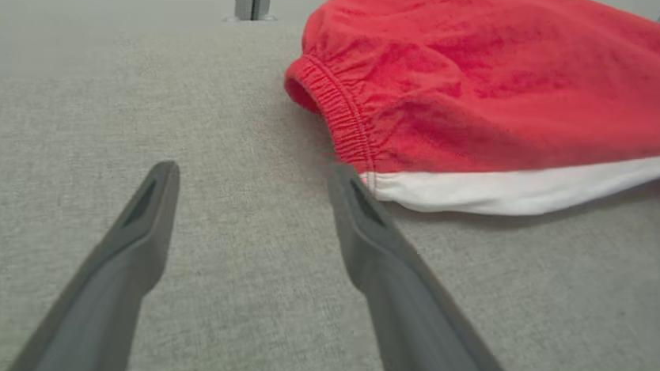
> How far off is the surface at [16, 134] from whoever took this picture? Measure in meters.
Maybe 0.181 m.
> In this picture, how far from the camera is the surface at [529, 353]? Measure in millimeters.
The camera is 177 mm from the surface at [529, 353].
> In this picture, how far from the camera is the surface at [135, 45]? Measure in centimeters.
The camera is 28.1 cm from the surface at [135, 45].
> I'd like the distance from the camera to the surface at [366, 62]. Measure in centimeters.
Roughly 19.4 cm from the viewpoint.
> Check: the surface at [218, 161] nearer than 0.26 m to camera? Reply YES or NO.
YES
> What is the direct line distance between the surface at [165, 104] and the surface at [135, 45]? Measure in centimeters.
I get 9.9 cm.
